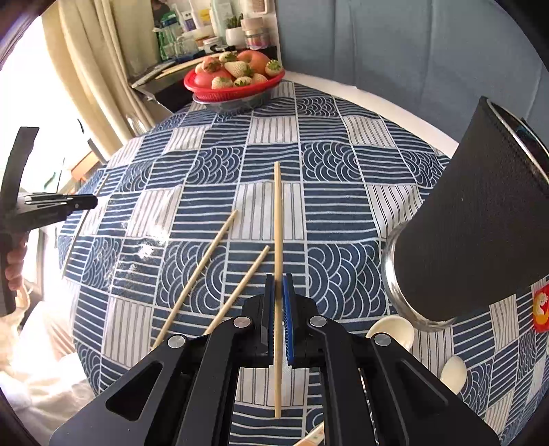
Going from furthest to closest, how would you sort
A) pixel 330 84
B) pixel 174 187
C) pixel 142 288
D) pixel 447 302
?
1. pixel 330 84
2. pixel 174 187
3. pixel 142 288
4. pixel 447 302

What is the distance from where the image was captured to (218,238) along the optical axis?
0.663 ft

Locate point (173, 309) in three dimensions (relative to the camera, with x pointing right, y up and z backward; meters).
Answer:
(-0.093, -0.075, -0.169)

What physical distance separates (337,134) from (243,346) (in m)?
0.286

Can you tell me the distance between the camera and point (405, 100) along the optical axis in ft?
0.951

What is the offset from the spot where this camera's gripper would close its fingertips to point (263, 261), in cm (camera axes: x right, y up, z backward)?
(-1.0, 0.7, -6.0)

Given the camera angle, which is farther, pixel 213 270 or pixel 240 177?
pixel 240 177

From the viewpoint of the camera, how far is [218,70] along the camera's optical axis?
26.5 centimetres

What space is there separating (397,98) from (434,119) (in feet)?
0.275

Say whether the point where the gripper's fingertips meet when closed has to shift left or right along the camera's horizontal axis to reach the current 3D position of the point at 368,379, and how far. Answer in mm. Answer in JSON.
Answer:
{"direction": "right", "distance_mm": 34}

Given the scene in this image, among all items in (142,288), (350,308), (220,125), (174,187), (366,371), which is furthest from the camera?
(220,125)

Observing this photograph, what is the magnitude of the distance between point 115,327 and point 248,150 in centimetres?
27.4

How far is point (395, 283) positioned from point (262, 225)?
137mm

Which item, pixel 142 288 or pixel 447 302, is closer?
pixel 447 302

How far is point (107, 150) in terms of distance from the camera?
732 mm

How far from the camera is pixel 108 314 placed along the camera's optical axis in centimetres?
16.9

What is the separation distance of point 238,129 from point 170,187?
14.0 cm

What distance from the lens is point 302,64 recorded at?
0.406 meters

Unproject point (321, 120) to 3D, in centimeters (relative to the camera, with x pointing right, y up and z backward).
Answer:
(7.5, 16.8, -29.4)

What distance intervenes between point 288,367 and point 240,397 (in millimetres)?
48

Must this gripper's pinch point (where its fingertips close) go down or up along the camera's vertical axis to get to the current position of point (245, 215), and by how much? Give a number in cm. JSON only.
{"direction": "up", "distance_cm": 5.0}

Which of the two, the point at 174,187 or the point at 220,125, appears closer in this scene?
the point at 174,187

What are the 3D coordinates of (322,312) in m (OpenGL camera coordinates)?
(0.039, -0.068, -0.159)

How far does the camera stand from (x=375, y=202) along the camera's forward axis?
0.210 meters

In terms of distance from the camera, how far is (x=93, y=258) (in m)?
0.208

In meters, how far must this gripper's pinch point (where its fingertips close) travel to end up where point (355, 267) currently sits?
0.085

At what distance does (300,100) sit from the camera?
338 millimetres
